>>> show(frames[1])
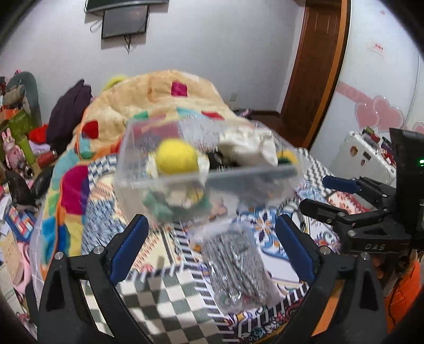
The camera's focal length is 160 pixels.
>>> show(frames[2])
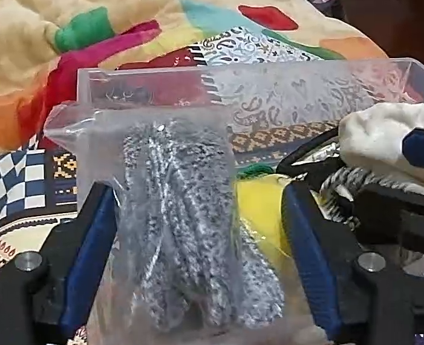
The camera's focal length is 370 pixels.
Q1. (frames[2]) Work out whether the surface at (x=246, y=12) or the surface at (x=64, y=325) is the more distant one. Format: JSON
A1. {"result": "surface at (x=246, y=12)"}

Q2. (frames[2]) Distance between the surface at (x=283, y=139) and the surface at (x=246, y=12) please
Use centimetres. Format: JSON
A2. {"result_cm": 38}

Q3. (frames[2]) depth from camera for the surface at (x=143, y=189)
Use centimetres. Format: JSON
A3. {"result_cm": 12}

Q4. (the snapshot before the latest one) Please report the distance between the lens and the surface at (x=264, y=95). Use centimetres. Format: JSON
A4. {"result_cm": 203}

